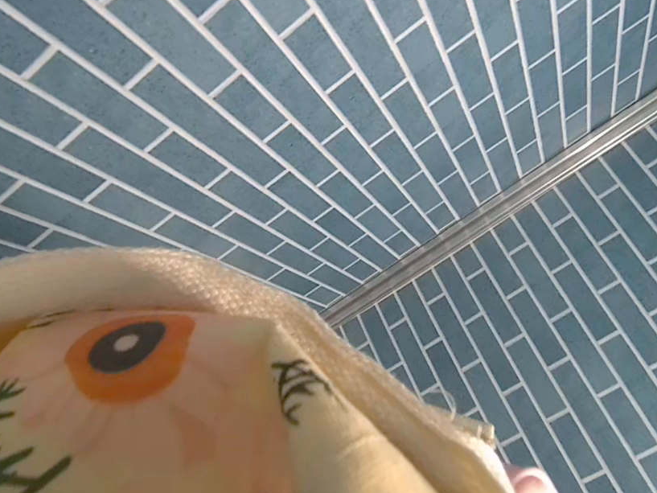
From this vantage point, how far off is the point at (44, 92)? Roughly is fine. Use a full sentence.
The point at (44, 92) lies at roughly 42 cm from the camera.
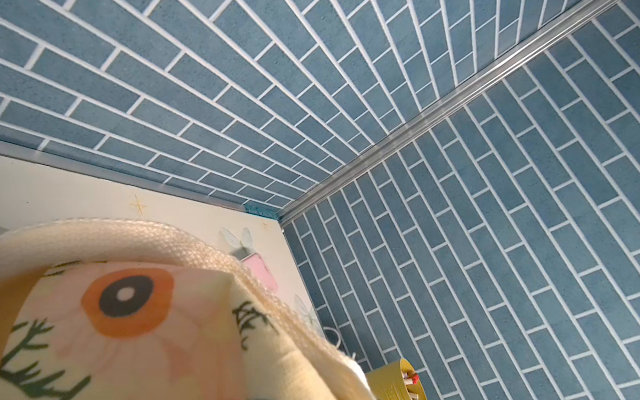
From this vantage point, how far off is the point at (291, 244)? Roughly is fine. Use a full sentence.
The point at (291, 244) lies at roughly 99 cm from the camera.
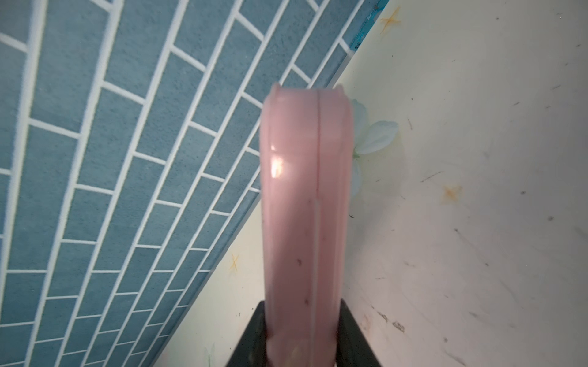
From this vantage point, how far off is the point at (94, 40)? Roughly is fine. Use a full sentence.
The point at (94, 40) lies at roughly 19 cm from the camera.
